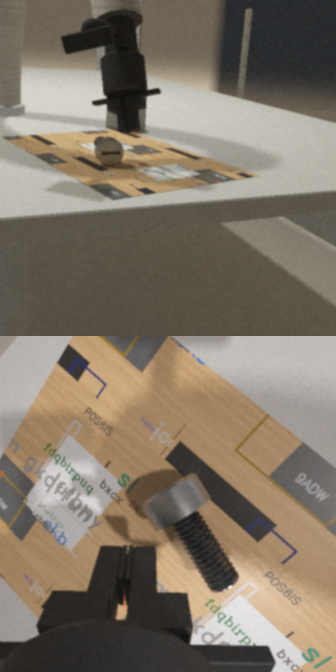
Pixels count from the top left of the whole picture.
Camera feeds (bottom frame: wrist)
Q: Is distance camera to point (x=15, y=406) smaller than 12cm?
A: no
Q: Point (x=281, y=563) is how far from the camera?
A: roughly 15.0cm
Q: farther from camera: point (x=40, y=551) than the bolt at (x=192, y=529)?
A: yes
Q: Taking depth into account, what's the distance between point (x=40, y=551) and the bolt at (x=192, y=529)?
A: roughly 13.4cm
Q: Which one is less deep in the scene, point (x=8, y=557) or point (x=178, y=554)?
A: point (x=178, y=554)
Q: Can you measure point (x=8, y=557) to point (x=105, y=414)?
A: roughly 15.1cm
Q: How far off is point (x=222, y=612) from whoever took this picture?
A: roughly 16.2cm
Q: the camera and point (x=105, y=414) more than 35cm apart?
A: no
